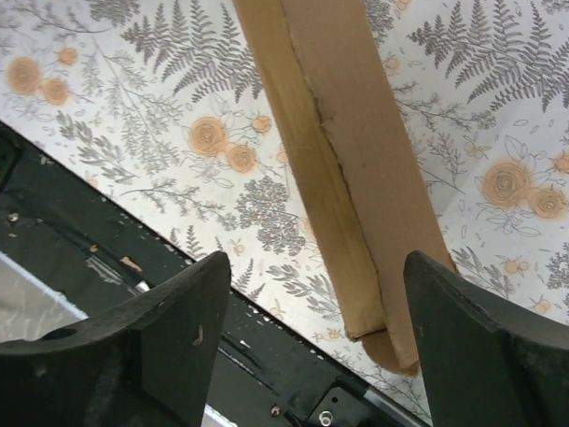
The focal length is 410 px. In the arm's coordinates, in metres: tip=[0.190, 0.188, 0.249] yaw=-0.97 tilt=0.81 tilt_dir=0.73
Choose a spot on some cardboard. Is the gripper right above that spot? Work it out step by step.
Cardboard: pixel (318, 55)
Spot straight below the gripper: (353, 207)
Gap right in the picture ≈ -0.007 m
Gap up in the picture ≈ 0.090 m
Picture right, in the arm's axes = (cos(yaw), sin(yaw)) = (cos(-0.97), sin(-0.97)) = (0.565, -0.825)
Picture up, in the arm's axes = (-sin(yaw), cos(yaw)) = (0.825, 0.565)
Move = gap right × picture right + gap up × picture up = -0.007 × (0.565, -0.825) + 0.090 × (0.825, 0.565) = (0.070, 0.057) m
Goal = tip + move = (0.190, 0.188) + (0.070, 0.057) = (0.260, 0.245) m
Length of the move = √(0.070² + 0.057²) = 0.090 m
Lined up (within 0.02 m)? 0.090 ≥ 0.02, so no
